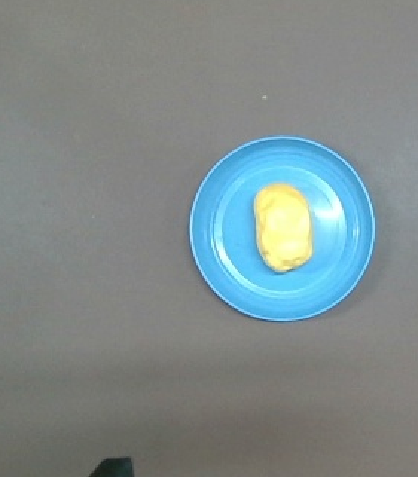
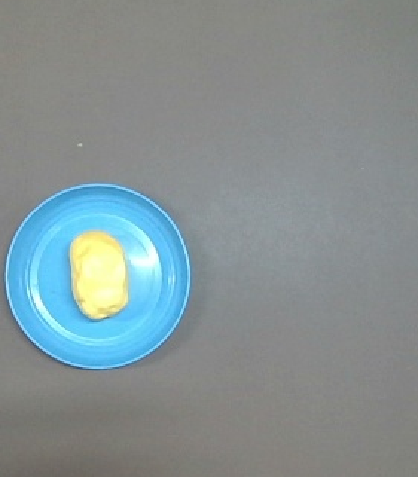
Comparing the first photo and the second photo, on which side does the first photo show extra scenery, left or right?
left

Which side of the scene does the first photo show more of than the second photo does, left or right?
left

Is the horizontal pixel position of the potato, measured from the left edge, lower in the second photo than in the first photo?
yes

